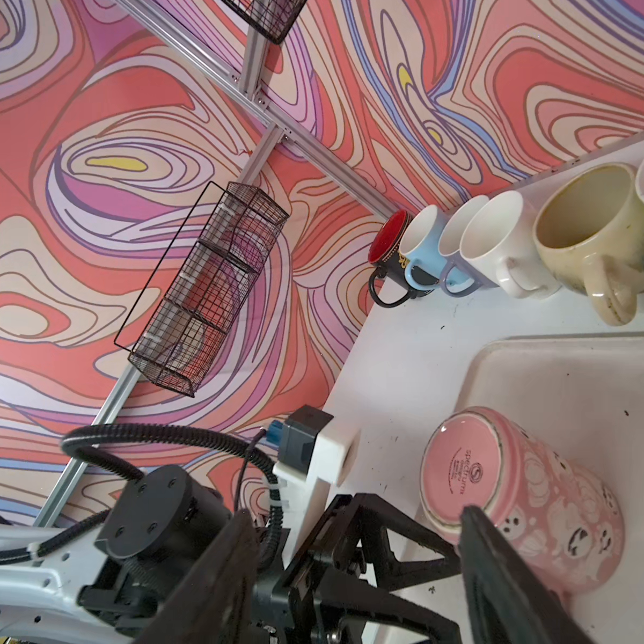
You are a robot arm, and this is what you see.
**The pink mug would fall on which page of a book spread, right or left, if the image is printed mirrored?**
Left

**Dragging the pink mug to the right in the image: away from the centre or toward the centre?**
Away from the centre

